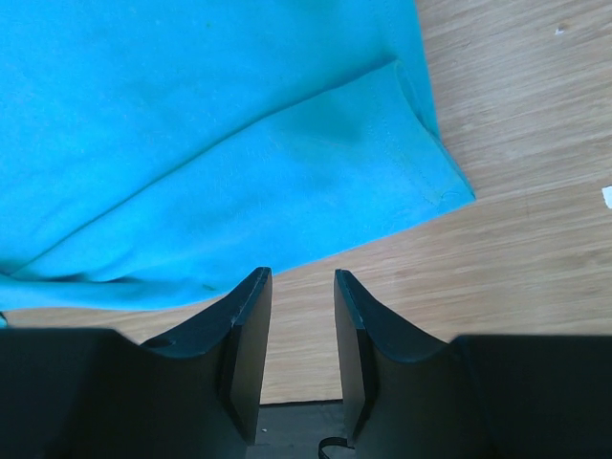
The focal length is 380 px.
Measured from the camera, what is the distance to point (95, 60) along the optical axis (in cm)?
19.7

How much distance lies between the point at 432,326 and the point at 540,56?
0.577 ft

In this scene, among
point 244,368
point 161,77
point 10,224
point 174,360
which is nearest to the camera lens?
point 174,360

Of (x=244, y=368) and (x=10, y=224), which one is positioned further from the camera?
(x=10, y=224)

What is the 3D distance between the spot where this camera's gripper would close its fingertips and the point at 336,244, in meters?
0.088

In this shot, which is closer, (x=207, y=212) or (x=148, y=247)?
(x=207, y=212)

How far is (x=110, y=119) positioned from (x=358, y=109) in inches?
5.57

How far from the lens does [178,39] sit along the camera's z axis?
0.605ft

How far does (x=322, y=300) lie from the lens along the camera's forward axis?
0.875 feet

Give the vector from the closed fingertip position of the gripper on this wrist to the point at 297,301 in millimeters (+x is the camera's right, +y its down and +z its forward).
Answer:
(-4, 35, 122)

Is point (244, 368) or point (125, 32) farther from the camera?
point (125, 32)

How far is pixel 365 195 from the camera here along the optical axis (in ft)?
0.701

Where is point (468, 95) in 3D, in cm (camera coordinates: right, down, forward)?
(7.6, -6.4, 17.7)

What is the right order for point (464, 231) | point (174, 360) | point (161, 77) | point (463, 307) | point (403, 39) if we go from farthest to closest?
1. point (463, 307)
2. point (464, 231)
3. point (161, 77)
4. point (403, 39)
5. point (174, 360)

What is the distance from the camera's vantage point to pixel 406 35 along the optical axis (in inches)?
6.55

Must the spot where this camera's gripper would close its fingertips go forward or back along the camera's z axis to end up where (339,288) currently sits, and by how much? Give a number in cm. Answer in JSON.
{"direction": "back", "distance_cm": 3.3}

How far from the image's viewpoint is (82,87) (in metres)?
0.206

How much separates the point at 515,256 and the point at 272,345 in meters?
0.190

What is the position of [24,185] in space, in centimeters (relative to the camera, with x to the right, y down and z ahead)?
(-19.2, -2.9, 25.2)

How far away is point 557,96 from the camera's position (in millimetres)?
171

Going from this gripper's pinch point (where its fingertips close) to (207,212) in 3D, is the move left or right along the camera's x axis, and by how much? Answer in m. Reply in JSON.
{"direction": "left", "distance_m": 0.059}

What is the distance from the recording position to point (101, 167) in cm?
23.3

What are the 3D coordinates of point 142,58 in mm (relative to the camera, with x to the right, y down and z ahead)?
(-85, -88, 192)

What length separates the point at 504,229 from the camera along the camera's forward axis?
0.212 m

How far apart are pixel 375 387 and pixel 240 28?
173mm

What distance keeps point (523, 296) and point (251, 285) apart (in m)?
0.195

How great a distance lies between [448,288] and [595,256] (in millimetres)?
82
